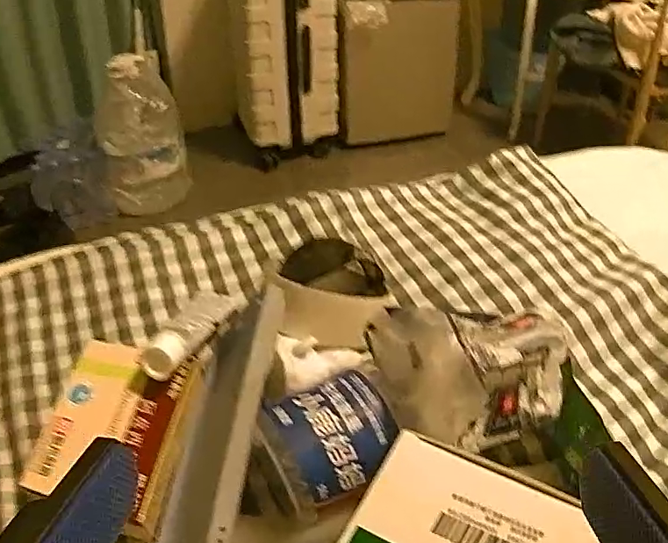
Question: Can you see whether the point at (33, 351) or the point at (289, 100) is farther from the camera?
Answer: That would be the point at (289, 100).

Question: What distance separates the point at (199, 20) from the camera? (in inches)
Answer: 65.0 inches, roughly.

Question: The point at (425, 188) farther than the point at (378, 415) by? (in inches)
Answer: Roughly 8.7 inches farther from the camera.

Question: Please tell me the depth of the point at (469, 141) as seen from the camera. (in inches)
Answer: About 69.7 inches.

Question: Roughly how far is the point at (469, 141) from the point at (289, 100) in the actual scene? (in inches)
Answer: Approximately 25.2 inches.

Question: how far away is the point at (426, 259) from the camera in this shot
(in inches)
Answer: The camera is 15.0 inches from the point at (426, 259).

